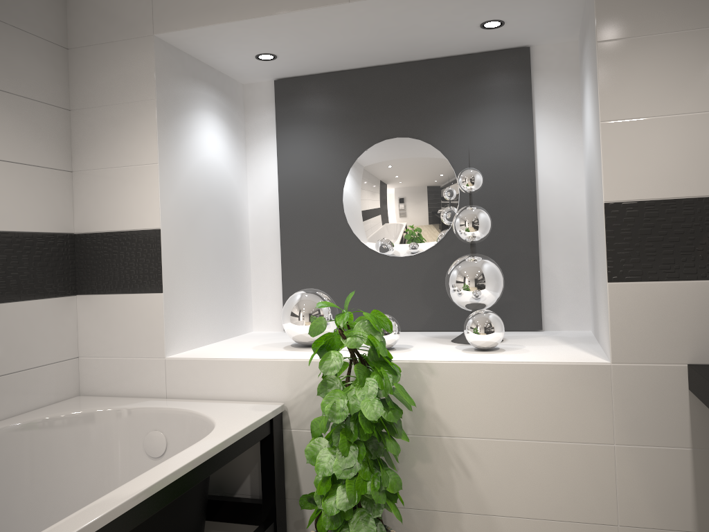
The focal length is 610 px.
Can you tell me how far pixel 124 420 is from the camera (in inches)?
98.4

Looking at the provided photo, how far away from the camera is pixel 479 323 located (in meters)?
2.44

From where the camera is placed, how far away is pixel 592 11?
222cm

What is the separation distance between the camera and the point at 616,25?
2124 mm

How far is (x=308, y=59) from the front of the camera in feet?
10.1

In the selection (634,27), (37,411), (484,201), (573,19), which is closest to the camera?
(634,27)

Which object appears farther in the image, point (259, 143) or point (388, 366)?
point (259, 143)

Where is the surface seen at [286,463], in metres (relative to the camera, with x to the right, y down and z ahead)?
(-0.28, 0.88, 2.48)

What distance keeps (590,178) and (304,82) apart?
1591mm

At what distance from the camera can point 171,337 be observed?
2692 millimetres

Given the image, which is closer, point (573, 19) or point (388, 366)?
point (388, 366)

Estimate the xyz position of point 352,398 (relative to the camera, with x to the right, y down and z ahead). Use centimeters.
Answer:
(-1, 51, 204)

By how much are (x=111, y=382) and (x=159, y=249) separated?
0.64 meters

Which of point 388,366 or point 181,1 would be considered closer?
point 388,366

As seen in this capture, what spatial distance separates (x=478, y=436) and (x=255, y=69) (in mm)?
2117

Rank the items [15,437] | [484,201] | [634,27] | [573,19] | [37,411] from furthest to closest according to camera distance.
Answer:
1. [484,201]
2. [573,19]
3. [37,411]
4. [15,437]
5. [634,27]

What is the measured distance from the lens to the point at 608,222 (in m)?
2.13

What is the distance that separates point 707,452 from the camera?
2.04 meters

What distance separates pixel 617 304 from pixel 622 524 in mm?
756

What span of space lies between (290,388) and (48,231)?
1244mm

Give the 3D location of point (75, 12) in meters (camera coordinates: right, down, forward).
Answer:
(-1.26, -1.06, 2.78)

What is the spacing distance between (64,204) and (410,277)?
1.68 metres

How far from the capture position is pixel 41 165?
8.58 ft
